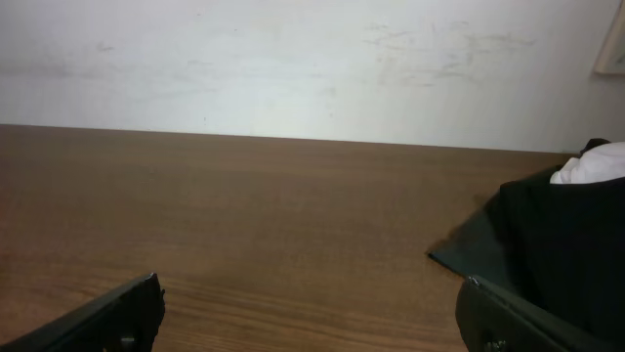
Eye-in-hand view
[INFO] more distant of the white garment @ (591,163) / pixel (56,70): pixel (56,70)
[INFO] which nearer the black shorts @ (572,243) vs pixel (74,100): black shorts @ (572,243)
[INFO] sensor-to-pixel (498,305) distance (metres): 0.076
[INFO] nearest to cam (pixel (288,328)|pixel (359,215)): pixel (288,328)
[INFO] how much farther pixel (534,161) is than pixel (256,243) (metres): 0.172
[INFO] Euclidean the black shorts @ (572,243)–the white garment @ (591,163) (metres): 0.180
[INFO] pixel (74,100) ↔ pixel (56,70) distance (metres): 0.065
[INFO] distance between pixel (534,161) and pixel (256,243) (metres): 0.493
